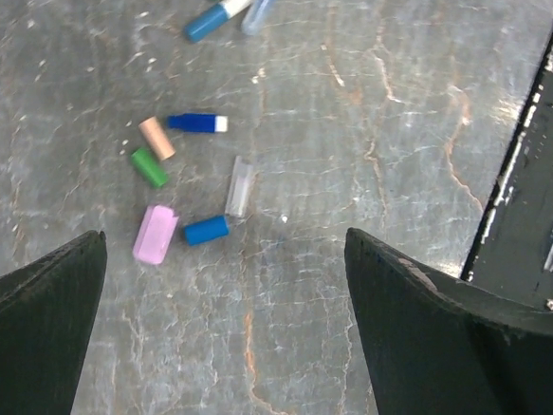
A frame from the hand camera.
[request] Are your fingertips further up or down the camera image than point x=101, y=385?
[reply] Up.
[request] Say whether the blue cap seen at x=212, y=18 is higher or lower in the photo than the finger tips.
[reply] Higher.
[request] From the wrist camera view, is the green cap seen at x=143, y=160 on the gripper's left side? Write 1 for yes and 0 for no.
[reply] 1
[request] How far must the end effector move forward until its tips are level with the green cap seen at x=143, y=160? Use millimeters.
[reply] 118 millimetres.
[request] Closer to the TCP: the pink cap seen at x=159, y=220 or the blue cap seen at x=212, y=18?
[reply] The pink cap.
